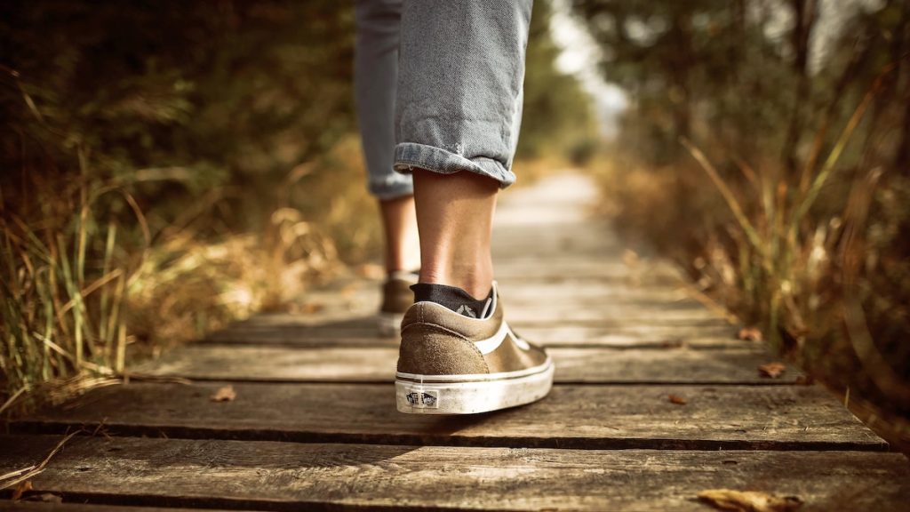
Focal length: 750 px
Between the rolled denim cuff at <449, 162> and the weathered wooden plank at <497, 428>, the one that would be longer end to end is the weathered wooden plank.
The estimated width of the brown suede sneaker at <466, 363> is 118mm.
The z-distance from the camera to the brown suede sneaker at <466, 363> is 661mm.
